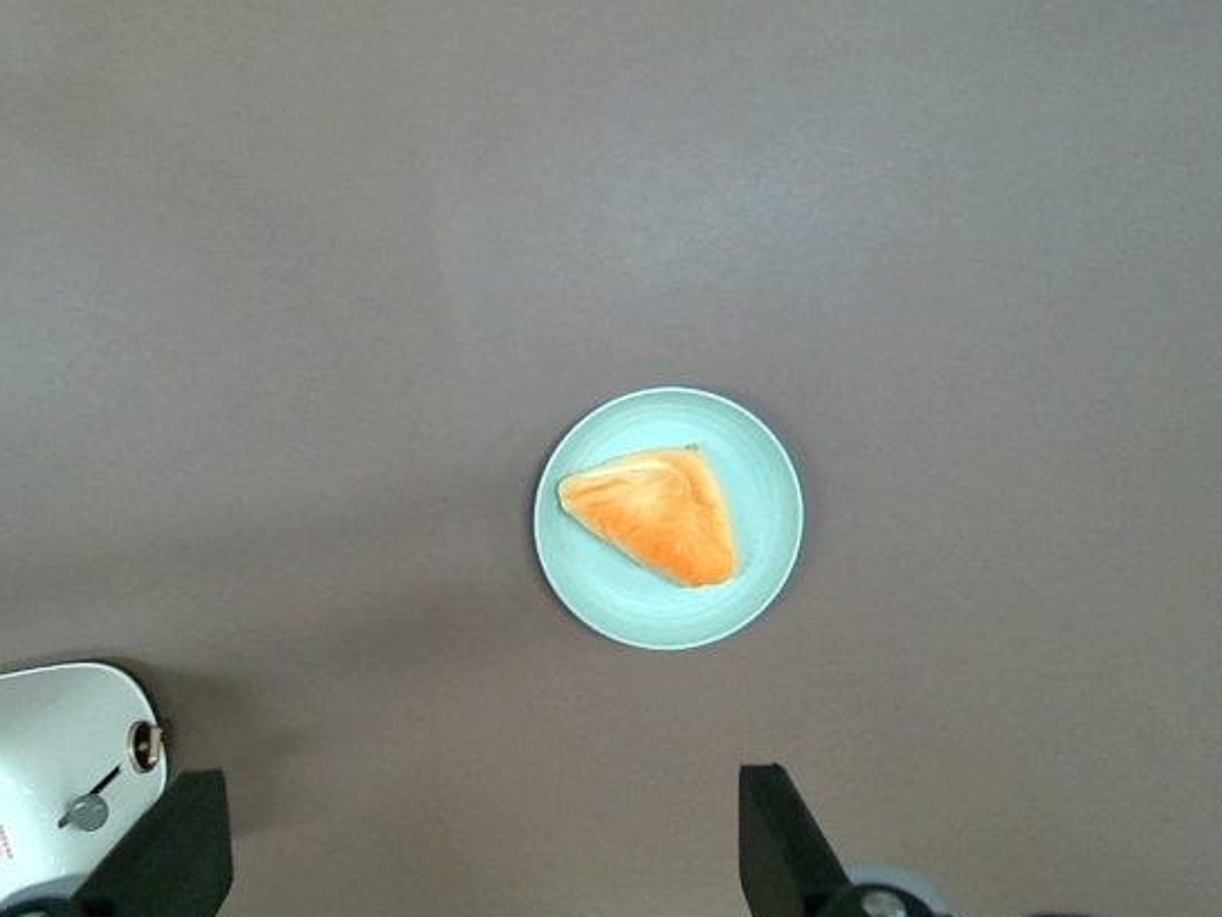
<question>the depth at the pale green plate?
A) 67.2cm
B) 45.7cm</question>
<answer>A</answer>
<question>Is the pale green plate's width under 37cm?
A) Yes
B) No</question>
<answer>A</answer>
